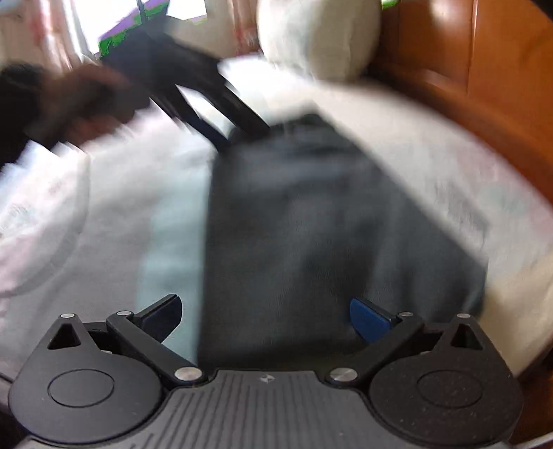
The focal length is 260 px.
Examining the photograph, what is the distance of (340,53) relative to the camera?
53.0 centimetres

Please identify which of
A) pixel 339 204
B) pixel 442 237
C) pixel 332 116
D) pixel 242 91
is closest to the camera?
pixel 442 237

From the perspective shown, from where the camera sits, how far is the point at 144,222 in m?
0.266

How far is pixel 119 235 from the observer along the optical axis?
0.839 feet

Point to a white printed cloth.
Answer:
[40,224]

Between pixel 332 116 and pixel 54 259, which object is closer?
pixel 54 259

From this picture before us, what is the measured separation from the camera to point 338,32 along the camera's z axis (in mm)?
493

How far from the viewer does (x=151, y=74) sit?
17.3 cm

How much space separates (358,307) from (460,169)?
272 mm

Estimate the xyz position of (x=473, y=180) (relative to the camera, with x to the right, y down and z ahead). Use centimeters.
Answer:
(24.1, -5.7, 25.2)

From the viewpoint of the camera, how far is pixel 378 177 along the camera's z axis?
0.233 m

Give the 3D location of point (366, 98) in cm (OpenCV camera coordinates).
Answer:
(19.4, -27.3, 49.8)

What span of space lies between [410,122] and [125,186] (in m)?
0.471

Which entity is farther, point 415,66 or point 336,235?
point 415,66

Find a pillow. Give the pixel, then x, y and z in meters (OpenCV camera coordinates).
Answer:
[318, 34], at (0.108, -0.473, 0.520)

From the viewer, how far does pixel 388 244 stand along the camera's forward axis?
6.70 inches

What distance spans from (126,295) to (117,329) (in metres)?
0.152

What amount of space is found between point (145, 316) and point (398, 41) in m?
0.693

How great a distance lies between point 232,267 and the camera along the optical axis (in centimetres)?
17.9
